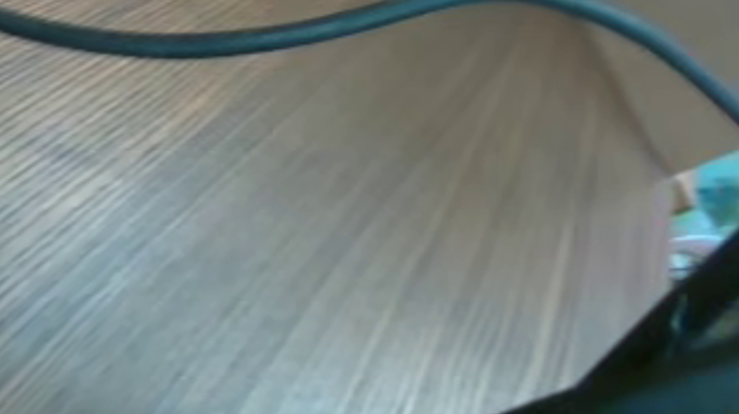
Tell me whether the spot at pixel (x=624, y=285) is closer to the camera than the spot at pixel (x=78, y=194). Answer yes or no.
No
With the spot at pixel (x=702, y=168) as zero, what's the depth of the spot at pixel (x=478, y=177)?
-49.2 cm
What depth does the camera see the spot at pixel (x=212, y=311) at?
26.5 cm
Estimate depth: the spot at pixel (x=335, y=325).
31.8 cm
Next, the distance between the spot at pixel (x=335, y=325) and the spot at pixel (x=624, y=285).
38.2 cm
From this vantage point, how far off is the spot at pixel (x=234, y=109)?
32.0 cm
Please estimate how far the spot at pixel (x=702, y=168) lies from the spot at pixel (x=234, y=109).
80.0 cm
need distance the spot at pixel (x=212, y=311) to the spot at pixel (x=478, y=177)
26.0 cm
